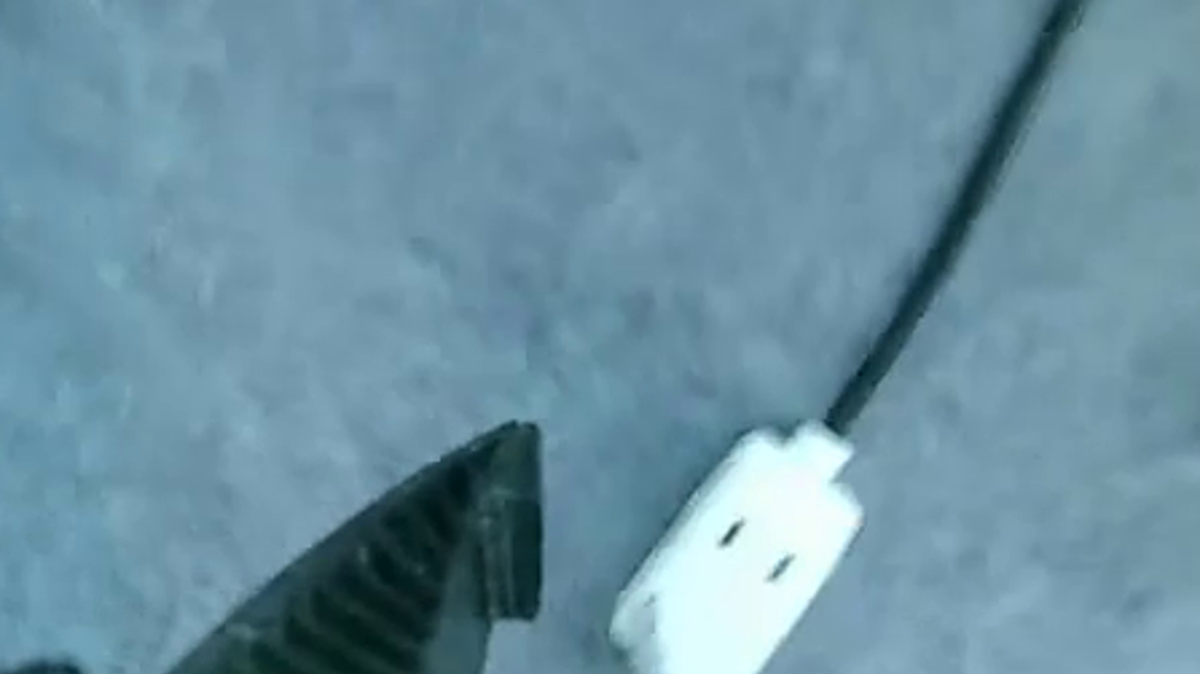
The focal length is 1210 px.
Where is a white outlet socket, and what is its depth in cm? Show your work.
Position in the image: (736, 570)
Edges: (664, 535), (791, 626)
Apparent span = √((791 − 664)² + (626 − 535)²) = 156 px
Physical span ≈ 3.0 cm
Depth = focal length × physical span ÷ apparent span = 1210 × 3.0 ÷ 156 = 23.3 cm
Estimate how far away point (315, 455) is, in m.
0.259
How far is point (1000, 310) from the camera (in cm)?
24.8
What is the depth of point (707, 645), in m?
0.236
